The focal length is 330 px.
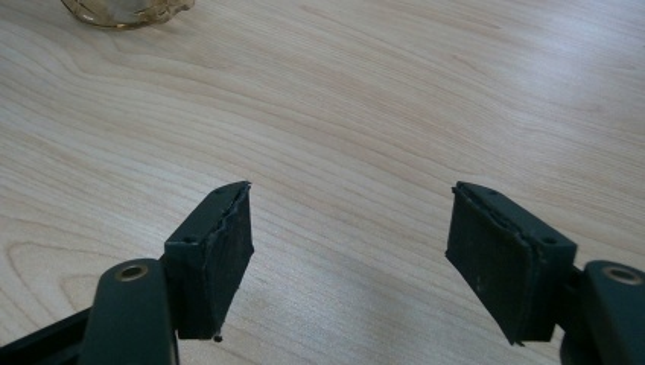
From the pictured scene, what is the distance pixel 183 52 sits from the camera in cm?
20.6

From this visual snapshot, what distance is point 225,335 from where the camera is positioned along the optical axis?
12.0cm

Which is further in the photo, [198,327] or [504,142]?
[504,142]

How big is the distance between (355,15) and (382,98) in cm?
8.9

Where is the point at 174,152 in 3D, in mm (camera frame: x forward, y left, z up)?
(163, 73, 14)

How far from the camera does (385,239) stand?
147mm

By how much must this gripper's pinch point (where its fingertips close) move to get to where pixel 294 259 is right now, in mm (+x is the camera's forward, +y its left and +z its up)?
(26, 20, -26)

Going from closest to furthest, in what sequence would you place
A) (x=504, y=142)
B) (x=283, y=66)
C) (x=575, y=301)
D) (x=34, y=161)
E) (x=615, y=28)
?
(x=575, y=301), (x=34, y=161), (x=504, y=142), (x=283, y=66), (x=615, y=28)

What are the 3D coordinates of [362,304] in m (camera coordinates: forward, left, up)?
(0.130, -0.016, -0.048)

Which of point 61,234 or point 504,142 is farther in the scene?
point 504,142

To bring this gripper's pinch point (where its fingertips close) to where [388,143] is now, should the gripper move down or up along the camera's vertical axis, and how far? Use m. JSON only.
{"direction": "up", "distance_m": 0.027}

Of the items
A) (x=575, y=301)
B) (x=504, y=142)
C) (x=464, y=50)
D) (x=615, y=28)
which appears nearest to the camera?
(x=575, y=301)

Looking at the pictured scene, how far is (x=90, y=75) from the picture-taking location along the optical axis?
18.8 cm

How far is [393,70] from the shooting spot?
0.213m

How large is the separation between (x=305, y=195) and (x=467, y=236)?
3.20 inches

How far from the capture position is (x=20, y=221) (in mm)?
137

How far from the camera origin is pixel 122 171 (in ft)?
0.507

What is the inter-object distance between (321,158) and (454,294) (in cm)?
8.6

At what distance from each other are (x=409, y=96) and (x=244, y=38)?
115 mm

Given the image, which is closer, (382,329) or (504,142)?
(382,329)

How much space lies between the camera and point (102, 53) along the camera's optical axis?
199 millimetres

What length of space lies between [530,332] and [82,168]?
0.182 metres

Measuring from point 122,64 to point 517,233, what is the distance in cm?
21.9

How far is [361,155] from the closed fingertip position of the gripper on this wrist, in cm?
6.4

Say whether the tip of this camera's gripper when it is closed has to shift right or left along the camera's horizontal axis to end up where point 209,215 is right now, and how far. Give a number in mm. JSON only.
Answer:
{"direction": "left", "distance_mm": 36}

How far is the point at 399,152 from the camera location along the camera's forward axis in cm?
17.5

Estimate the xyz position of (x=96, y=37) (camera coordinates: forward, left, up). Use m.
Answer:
(0.207, 0.142, 0.092)
